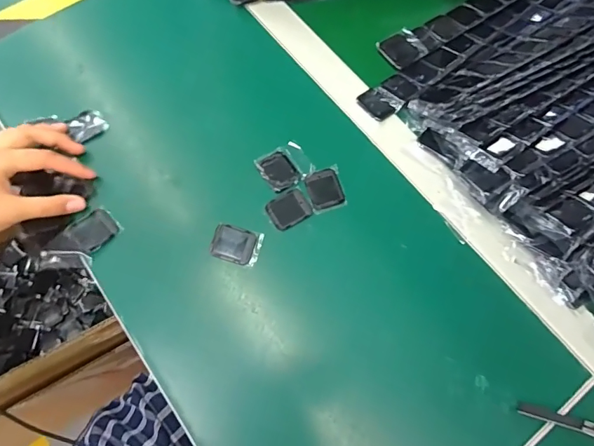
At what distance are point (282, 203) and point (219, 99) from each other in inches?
23.16

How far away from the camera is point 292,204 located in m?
0.42

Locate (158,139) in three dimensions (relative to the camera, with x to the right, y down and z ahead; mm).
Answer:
(-336, -203, 1017)

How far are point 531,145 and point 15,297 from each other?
32.79 inches

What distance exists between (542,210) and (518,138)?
0.230 ft

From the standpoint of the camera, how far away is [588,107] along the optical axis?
0.42 meters

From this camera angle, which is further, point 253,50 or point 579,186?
point 253,50

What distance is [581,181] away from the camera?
0.40 metres

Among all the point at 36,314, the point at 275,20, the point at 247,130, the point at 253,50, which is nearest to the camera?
the point at 275,20

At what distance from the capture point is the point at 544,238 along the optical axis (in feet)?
1.30

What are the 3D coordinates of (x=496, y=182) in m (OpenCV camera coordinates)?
(0.184, -0.038, 0.396)

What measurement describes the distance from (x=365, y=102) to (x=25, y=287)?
0.69m

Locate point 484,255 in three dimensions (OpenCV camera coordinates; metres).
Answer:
(0.182, 0.031, 0.420)

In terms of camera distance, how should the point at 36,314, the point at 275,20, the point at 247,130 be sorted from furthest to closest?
the point at 247,130 > the point at 36,314 > the point at 275,20

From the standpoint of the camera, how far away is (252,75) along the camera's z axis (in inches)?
35.30

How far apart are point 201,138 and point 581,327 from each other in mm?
813

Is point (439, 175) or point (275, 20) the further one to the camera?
point (275, 20)

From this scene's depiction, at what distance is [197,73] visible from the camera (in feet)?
2.96

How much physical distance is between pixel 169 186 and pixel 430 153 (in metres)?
0.76

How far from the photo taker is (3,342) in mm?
730

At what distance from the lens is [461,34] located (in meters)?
0.50

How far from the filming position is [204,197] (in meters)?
1.02

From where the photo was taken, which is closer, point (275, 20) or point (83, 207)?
point (83, 207)
